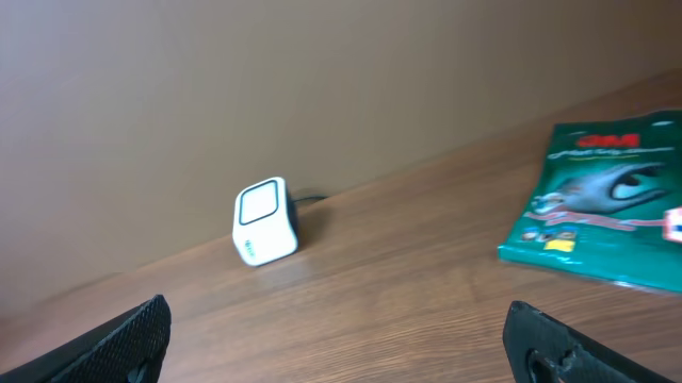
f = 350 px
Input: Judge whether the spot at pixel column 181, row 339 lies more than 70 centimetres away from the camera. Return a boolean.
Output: False
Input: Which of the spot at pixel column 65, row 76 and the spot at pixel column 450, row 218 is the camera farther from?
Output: The spot at pixel column 65, row 76
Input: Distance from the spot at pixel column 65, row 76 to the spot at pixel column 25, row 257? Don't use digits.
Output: Forty-three centimetres
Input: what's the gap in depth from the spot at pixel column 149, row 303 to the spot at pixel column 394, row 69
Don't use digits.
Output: Forty-seven centimetres
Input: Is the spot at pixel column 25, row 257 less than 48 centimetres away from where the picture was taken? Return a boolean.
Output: False
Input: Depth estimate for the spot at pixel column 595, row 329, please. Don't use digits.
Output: Twenty-five centimetres
